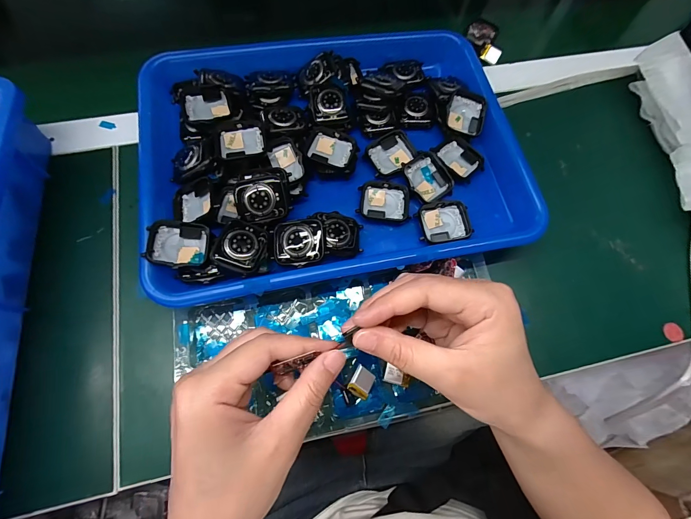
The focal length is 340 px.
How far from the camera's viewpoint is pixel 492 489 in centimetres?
34.6

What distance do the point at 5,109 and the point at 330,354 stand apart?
313 mm

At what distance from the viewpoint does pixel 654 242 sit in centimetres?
31.5

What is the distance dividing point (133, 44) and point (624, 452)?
5.591ft

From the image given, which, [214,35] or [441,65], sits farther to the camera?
[214,35]

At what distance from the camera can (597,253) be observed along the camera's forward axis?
0.318m

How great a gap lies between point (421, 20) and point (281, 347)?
121.9cm

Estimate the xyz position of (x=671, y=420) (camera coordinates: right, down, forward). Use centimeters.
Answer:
(58.1, 28.8, 60.0)

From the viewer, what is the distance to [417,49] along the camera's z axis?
36.4 centimetres

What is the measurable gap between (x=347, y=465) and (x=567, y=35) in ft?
3.460

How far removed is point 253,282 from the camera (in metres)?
0.243

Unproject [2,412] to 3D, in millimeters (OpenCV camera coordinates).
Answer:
(-238, 106, 233)

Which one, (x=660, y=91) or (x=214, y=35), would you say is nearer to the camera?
(x=660, y=91)

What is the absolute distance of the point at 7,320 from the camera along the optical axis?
24.6 centimetres

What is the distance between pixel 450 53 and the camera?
355 millimetres

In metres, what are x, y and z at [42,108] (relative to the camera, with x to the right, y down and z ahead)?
(-1.042, -0.519, 1.158)

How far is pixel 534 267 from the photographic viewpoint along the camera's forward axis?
1.009 ft

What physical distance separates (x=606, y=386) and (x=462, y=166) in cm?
58.8

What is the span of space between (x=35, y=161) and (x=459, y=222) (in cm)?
36.9

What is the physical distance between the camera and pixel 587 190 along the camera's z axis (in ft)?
1.122

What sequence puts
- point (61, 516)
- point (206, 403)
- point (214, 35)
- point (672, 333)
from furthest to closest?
point (214, 35) → point (61, 516) → point (672, 333) → point (206, 403)

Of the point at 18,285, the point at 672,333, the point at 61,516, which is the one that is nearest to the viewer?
the point at 18,285

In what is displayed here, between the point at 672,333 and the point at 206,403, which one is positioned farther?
the point at 672,333
